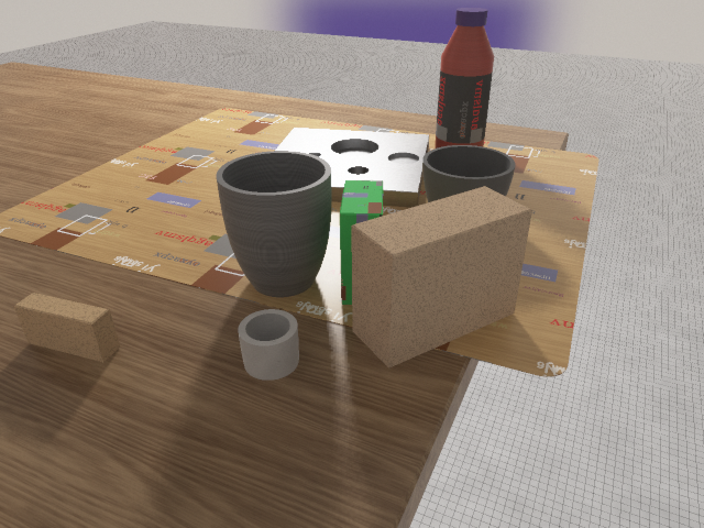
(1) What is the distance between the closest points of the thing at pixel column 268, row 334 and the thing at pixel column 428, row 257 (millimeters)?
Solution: 37
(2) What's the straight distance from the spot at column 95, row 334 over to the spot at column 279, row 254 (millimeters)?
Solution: 114
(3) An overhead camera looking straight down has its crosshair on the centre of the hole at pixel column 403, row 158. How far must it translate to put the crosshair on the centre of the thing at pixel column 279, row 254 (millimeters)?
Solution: 218
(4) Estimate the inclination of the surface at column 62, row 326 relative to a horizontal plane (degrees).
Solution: 90
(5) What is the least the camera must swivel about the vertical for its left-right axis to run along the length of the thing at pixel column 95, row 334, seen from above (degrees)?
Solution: 19
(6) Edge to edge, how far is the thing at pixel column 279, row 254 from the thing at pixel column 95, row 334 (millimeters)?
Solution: 83
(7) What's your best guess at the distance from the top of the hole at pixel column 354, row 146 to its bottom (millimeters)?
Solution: 10
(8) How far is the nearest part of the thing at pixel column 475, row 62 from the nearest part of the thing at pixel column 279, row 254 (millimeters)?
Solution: 245
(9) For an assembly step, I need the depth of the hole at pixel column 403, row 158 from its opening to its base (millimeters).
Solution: 4
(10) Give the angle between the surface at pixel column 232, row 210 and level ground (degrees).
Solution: 88
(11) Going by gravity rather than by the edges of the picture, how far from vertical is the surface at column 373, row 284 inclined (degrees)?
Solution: 0
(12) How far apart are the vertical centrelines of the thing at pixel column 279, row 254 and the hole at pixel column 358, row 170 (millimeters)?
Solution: 172
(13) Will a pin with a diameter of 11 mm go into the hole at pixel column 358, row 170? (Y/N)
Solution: Y
